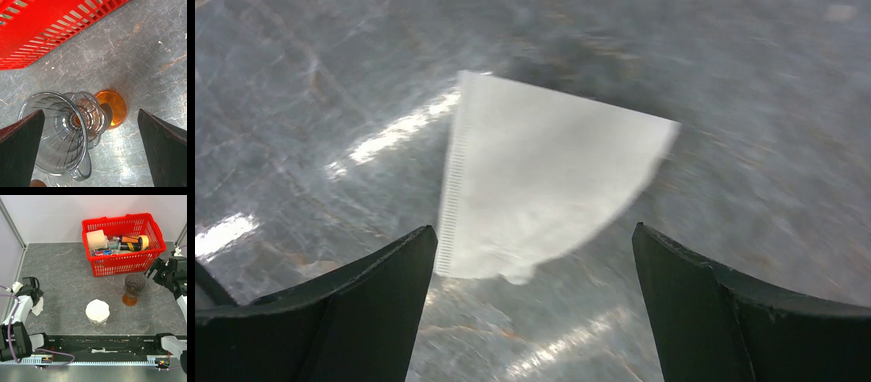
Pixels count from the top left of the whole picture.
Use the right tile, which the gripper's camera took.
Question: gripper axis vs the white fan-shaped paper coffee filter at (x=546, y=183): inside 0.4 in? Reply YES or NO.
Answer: NO

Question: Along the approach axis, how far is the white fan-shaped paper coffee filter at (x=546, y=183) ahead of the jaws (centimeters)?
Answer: 4.7 cm

